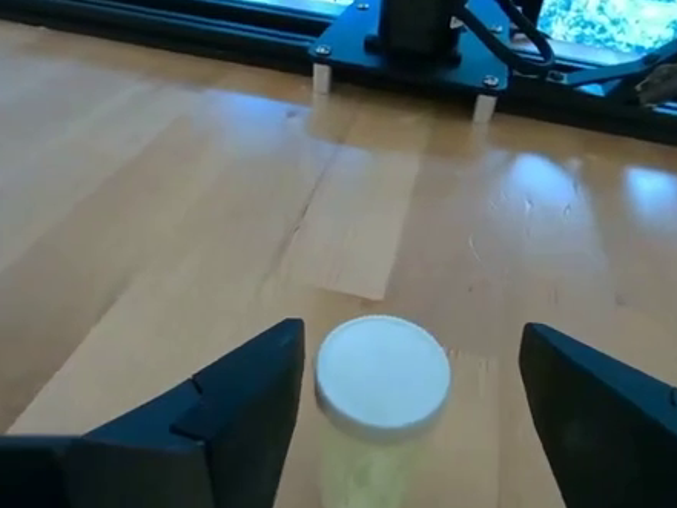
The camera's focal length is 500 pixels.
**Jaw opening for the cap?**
2.6 cm

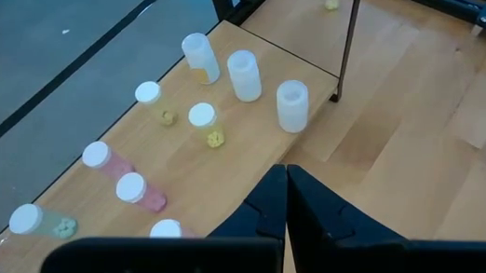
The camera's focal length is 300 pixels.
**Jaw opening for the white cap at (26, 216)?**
2.7 cm

